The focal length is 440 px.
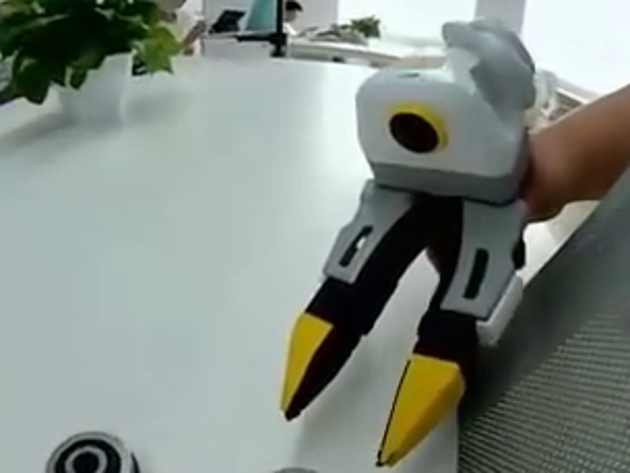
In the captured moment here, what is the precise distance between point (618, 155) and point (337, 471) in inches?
10.00

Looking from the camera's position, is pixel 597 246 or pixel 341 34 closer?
pixel 597 246

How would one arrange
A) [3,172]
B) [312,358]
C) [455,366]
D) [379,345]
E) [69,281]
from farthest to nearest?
[3,172] > [69,281] > [379,345] > [312,358] > [455,366]

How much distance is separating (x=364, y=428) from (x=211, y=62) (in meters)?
1.589

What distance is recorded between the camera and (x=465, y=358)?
0.534 feet

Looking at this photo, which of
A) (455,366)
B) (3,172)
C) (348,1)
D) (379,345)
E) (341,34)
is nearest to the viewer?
(455,366)

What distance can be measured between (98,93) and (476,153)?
0.733m

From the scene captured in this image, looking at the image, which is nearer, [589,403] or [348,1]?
[589,403]

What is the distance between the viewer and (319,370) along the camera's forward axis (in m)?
0.194

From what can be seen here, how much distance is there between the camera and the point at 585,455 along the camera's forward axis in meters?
0.160

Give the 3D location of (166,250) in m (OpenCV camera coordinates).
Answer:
(-0.120, 0.009, 0.343)

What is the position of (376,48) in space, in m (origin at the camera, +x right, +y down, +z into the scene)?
(0.548, -1.704, 3.645)

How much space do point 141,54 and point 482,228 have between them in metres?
0.681

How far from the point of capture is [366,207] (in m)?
0.234

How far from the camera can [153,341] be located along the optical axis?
249 mm

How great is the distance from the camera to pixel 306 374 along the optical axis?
191 mm

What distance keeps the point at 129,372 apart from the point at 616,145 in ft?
1.080

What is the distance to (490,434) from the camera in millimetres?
220

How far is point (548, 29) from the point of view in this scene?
4443 millimetres

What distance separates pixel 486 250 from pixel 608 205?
0.100 meters

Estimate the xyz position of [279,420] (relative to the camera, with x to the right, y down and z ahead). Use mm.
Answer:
(-18, 93, 208)

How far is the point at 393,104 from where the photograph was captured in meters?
0.182

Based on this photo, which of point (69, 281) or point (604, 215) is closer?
point (604, 215)
